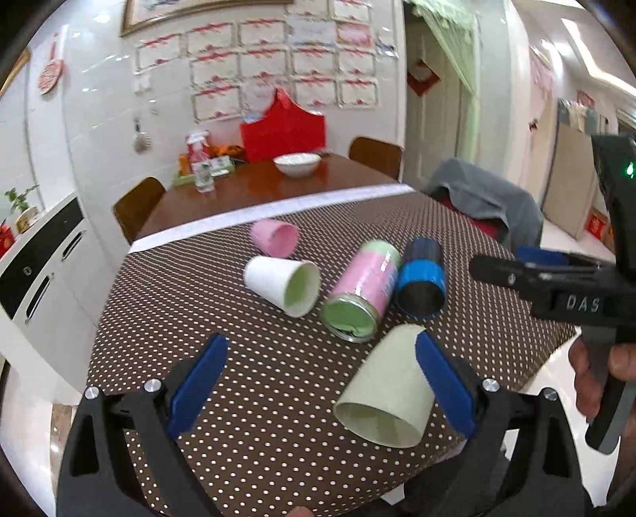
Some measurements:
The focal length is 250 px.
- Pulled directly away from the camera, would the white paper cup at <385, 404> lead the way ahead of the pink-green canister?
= no
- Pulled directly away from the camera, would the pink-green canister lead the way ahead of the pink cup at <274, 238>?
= no
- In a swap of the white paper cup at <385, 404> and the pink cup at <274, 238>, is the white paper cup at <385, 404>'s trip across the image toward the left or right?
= left
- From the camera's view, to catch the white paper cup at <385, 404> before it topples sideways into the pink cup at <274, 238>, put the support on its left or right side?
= left
